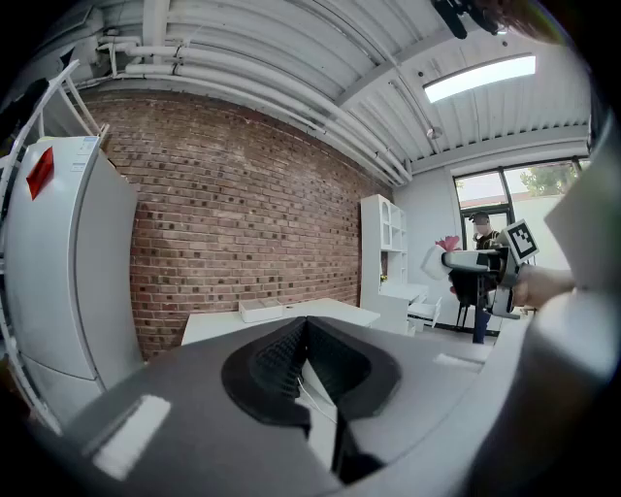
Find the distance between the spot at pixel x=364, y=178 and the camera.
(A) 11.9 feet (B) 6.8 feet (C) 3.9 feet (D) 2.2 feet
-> B
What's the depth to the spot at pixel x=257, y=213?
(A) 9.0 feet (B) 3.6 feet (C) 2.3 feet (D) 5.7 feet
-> B
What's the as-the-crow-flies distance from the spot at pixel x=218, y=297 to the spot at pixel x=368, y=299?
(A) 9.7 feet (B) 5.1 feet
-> B
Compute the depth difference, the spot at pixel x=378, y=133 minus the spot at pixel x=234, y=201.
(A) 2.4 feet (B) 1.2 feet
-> A
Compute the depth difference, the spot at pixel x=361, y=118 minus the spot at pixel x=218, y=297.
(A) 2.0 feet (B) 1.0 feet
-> A
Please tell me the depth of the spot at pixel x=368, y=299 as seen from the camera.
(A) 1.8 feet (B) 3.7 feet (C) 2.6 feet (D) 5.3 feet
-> D
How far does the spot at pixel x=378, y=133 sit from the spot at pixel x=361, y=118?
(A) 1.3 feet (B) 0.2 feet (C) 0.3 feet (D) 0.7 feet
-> A
